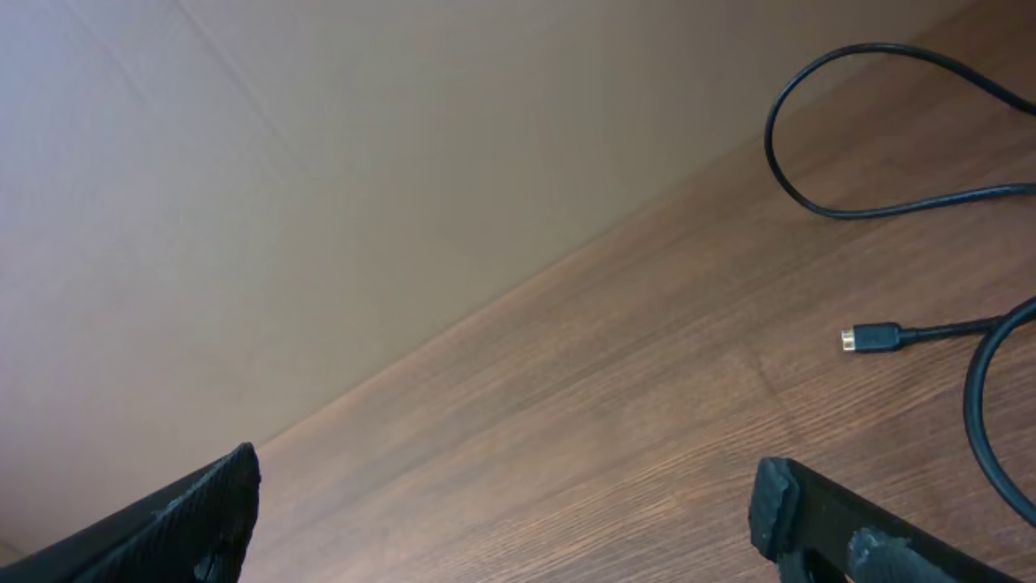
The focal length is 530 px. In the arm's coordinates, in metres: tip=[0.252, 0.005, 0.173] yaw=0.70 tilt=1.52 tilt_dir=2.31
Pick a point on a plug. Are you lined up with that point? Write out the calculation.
Plug: at (868, 339)
Where the gripper would land if it went straight down: below the image
Error right in the image: about 0.114 m
Error up in the image: about 0.174 m
Image right, in the arm's axes = (cos(yaw), sin(yaw)) = (cos(0.70), sin(0.70)) = (0.765, 0.644)
Image up, in the arm's axes = (-sin(yaw), cos(yaw)) = (-0.644, 0.765)
Move = error right * image right + error up * image up = 0.114 * (0.765, 0.644) + 0.174 * (-0.644, 0.765) = (-0.025, 0.207) m
New position = tip + move = (0.252, 0.005) + (-0.025, 0.207) = (0.227, 0.212) m
Distance to move = sqrt((-0.025)^2 + 0.207^2) = 0.209 m
Lined up (within 0.02 m)? 0.209 >= 0.02, so no
